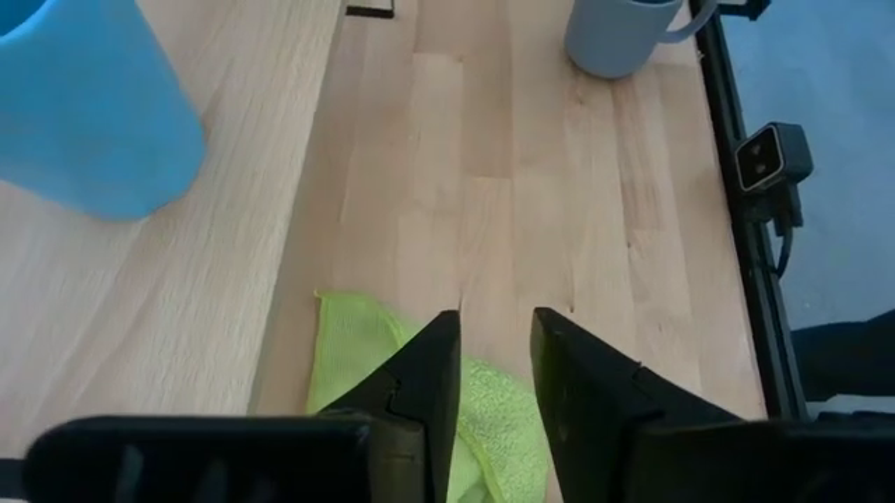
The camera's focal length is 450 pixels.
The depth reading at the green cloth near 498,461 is twenty-eight centimetres.
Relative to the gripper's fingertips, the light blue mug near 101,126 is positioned thirteen centimetres to the left, four centimetres up and six centimetres forward.
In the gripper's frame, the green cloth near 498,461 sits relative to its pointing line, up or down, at sixteen centimetres down.
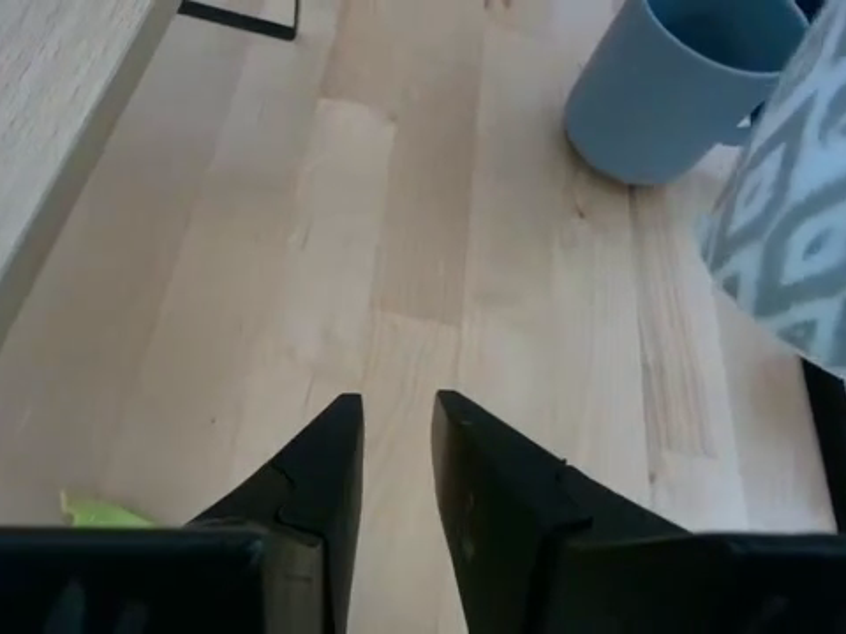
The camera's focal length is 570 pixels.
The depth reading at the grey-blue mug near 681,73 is twenty-six centimetres.
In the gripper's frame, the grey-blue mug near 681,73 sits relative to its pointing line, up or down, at seven centimetres up.
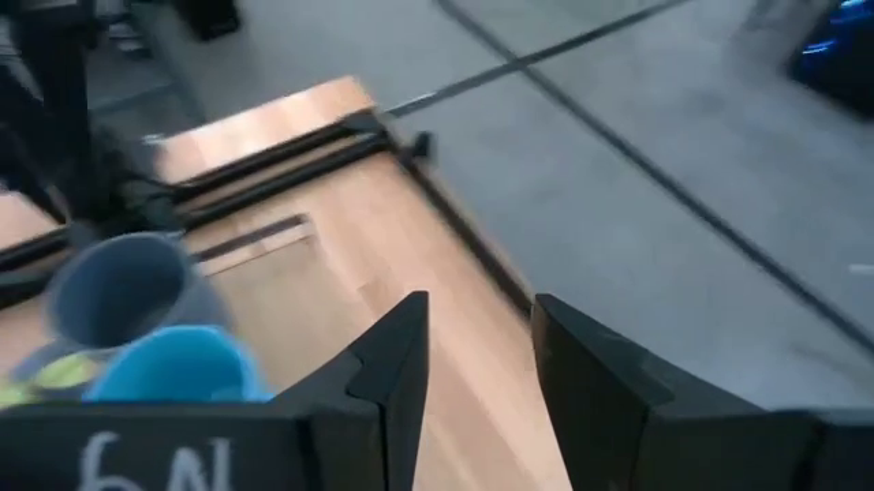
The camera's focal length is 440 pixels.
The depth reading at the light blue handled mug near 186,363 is twenty-eight centimetres.
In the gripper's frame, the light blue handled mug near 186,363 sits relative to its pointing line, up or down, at eleven centimetres down.
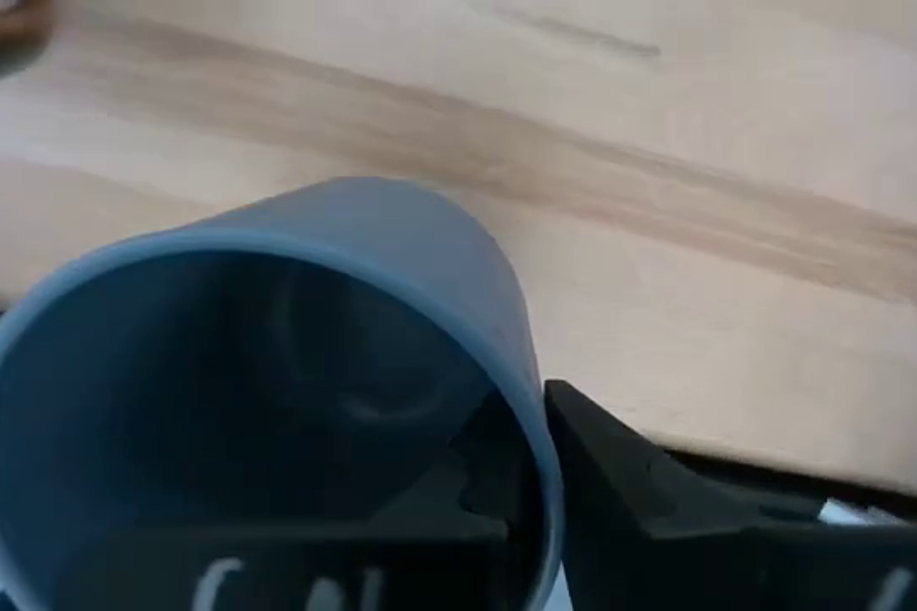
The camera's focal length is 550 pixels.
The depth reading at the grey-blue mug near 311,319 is fifteen centimetres.
